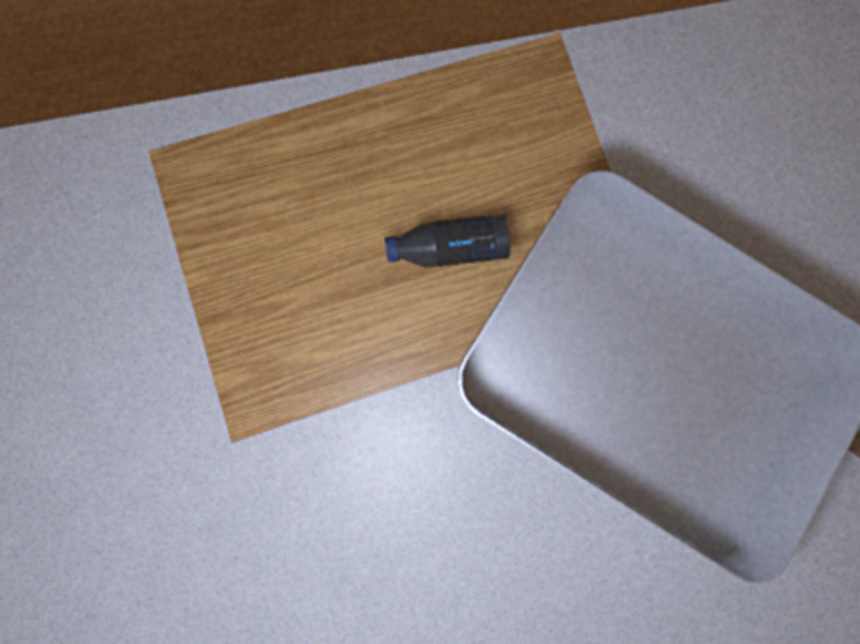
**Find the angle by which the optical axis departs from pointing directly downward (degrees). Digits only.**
3

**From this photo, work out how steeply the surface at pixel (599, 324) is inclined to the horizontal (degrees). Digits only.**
0

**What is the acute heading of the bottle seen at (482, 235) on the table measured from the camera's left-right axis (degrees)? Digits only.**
7

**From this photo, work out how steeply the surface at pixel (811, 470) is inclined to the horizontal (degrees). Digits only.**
90

